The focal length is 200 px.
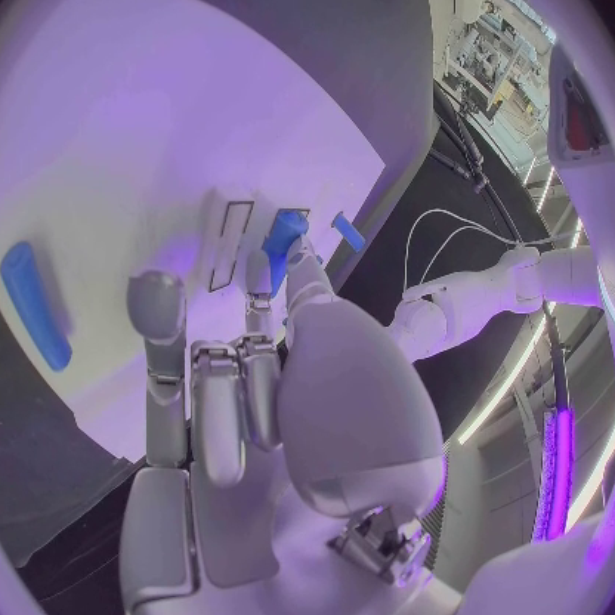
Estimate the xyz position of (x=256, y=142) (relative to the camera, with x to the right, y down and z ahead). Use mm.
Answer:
(-26, -71, 91)

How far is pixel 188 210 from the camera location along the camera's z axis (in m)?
0.084

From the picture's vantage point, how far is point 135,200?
0.058m

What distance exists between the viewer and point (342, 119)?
0.131m

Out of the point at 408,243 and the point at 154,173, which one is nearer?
the point at 154,173

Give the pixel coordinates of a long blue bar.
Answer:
[34,305]

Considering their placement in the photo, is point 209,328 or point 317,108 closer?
point 317,108

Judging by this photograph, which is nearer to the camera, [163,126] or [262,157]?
[163,126]

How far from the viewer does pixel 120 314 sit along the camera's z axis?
0.080 metres

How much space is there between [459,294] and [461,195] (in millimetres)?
425

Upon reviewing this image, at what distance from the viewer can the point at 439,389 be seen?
898 millimetres

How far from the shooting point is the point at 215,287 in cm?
13.1

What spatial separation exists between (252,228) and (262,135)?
0.172 ft

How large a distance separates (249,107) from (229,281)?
9.4cm

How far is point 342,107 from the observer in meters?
0.122

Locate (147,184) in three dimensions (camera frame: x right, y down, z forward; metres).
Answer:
(-0.064, -0.041, 0.059)

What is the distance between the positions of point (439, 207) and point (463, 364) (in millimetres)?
641

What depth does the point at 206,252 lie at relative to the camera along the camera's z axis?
0.111m

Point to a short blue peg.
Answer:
(284, 234)
